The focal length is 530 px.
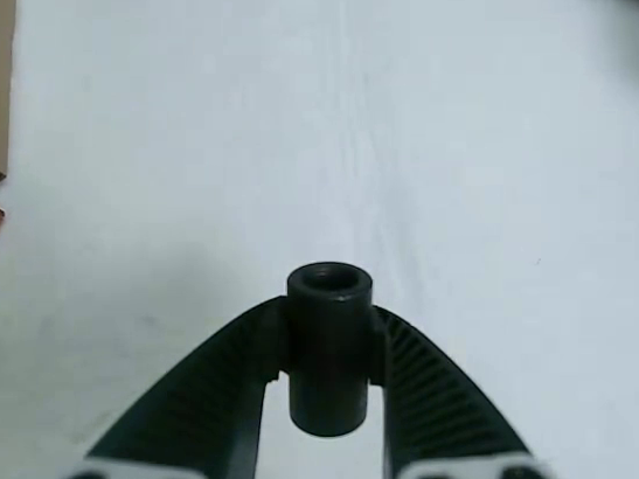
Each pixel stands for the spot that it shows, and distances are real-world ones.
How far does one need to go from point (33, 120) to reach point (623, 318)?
255mm

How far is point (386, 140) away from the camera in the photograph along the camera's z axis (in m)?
0.23

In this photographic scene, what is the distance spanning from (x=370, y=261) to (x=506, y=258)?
0.179ft

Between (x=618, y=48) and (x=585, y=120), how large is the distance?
0.135 feet

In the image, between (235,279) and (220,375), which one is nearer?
(220,375)

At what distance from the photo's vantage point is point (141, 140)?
229mm

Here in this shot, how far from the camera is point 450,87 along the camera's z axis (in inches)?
9.10

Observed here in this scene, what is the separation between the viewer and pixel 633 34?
0.23 m

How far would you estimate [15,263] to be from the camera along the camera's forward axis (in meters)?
0.21

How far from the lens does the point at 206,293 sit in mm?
209

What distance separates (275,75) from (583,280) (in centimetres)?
15.7

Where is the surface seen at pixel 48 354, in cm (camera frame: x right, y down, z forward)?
(-10.2, 4.3, 20.4)

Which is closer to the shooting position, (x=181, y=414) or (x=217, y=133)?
(x=181, y=414)

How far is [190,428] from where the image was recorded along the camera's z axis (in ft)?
0.30

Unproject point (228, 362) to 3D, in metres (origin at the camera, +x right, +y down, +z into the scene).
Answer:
(-0.019, 0.025, 0.109)

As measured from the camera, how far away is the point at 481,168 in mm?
220

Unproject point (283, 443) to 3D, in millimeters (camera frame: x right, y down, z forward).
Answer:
(-13, 74, 192)

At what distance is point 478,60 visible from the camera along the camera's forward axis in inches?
9.22

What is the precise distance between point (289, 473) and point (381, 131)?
141 mm

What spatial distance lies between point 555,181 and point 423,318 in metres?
0.08
